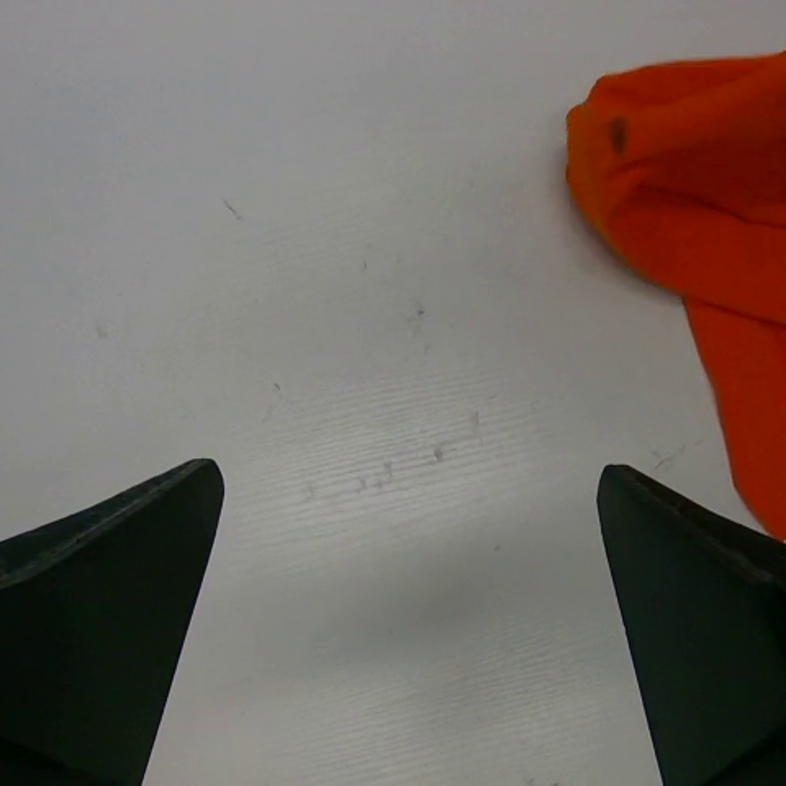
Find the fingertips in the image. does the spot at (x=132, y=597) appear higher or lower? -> lower
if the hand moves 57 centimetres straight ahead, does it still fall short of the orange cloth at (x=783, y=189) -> no
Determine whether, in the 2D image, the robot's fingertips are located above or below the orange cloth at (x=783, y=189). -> below
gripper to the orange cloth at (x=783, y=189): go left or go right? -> right
